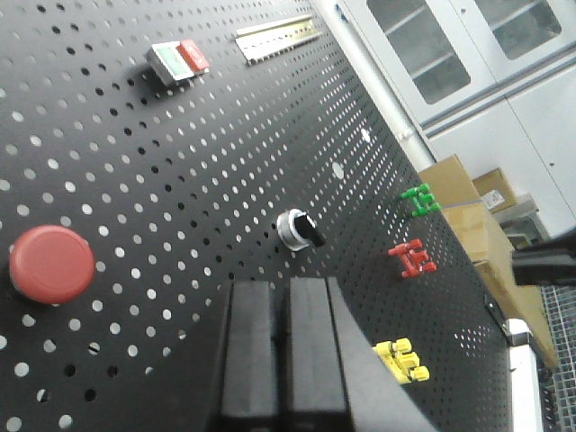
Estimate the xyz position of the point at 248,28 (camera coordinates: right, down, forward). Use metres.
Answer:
(-0.035, -0.197, 0.521)

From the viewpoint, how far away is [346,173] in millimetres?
579

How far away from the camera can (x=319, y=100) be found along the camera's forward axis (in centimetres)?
60.6

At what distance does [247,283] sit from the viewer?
0.102 metres

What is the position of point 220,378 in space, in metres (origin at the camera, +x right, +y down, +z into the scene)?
(-0.010, 0.030, 0.074)

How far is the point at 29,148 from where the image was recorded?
0.838 feet

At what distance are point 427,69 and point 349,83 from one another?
2058 millimetres

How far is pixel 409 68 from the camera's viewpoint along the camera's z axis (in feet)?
8.555

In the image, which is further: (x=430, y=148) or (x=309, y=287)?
(x=430, y=148)

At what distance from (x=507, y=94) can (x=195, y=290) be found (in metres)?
2.589

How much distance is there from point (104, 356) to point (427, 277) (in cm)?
51.3

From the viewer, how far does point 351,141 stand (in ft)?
2.091

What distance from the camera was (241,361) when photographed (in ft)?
0.259

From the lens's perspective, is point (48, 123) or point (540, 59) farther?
point (540, 59)

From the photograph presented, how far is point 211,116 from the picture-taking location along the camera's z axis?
40.1 centimetres

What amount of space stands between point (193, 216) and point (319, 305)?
0.816ft

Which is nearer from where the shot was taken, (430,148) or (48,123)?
(48,123)

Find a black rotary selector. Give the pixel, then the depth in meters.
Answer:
(299, 229), 0.408 meters
